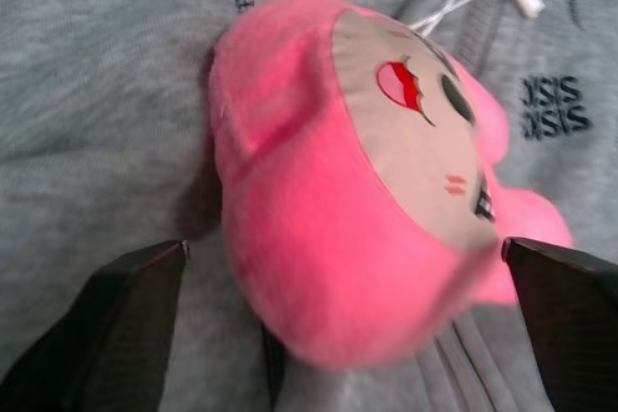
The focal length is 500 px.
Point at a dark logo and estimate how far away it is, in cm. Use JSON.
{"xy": [556, 111], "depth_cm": 18.8}
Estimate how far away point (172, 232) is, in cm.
11.9
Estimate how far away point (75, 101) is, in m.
0.122
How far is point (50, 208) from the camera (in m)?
0.108
